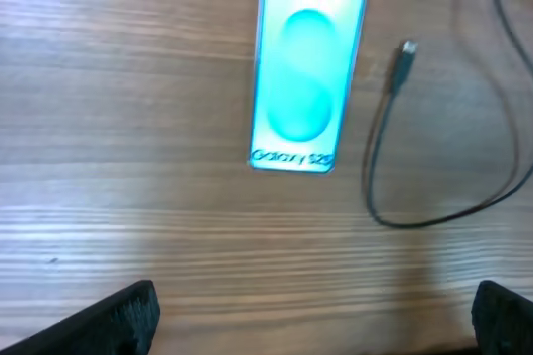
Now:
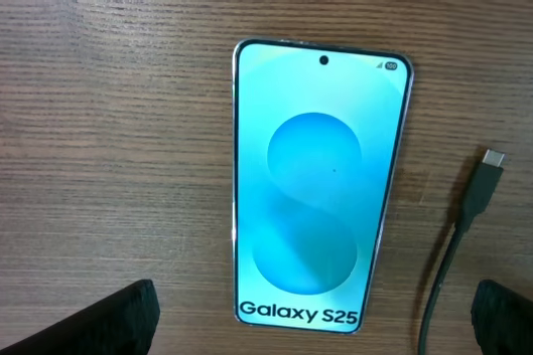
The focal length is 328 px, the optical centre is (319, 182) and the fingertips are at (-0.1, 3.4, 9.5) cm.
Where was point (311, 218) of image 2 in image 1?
[305, 85]
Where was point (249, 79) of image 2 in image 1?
out of view
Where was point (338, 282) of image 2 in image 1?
[319, 131]
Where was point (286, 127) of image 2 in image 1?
[292, 19]
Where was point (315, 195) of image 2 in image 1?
[309, 67]
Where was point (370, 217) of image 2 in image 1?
[341, 84]
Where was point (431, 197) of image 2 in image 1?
[375, 74]
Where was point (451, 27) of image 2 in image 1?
out of view
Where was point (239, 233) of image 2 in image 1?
[257, 96]
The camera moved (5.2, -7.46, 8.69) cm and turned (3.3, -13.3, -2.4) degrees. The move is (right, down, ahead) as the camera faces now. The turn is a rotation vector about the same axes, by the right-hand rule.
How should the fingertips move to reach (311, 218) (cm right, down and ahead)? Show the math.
Same point in image 1: (305, 85)
Lens distortion: small
With the camera's turn undone = (305, 85) rotated by (-3.3, 13.3, 2.4) degrees = (385, 105)
Disparity in y = 105 - 218 = -113 px
Pixels from centre = 105 - 182 = -77 px
Depth = (focal length × move down - pixels from centre × move ahead) / disparity = (328 × (-7.46) - (-77) × 8.69) / (-113) = (-2446.88 - (-669.13)) / (-113) = -1777.75 / (-113) = 15.7 cm
Right of the camera = (x - centre x) × depth / focal length = (311 - 319) × 15.7 / 328 = -0.4 cm
Down from the camera = (y - centre y) × depth / focal length = (218 - 182) × 15.7 / 328 = 1.7 cm
From the fingertips = (right, down, depth) - fingertips = (-0.4, 1.7, 15.7) - (-0.1, 3.4, 9.5) = (-0.3, -1.7, 6.2) cm
Would closing now pinch that exact spot? no
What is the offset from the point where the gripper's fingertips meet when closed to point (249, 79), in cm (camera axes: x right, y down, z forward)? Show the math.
Same point in image 1: out of view, so can't triangulate
Depth ≈ 12.9 cm
Right of the camera = (x - centre x) × depth / focal length = (249 - 319) × 12.9 / 328 = -2.8 cm
Down from the camera = (y - centre y) × depth / focal length = (79 - 182) × 12.9 / 328 = -4.1 cm
From the fingertips = (right, down, depth) - fingertips = (-2.8, -4.1, 12.9) - (-0.1, 3.4, 9.5) = (-2.7, -7.5, 3.4) cm
Would closing now pinch that exact spot? no
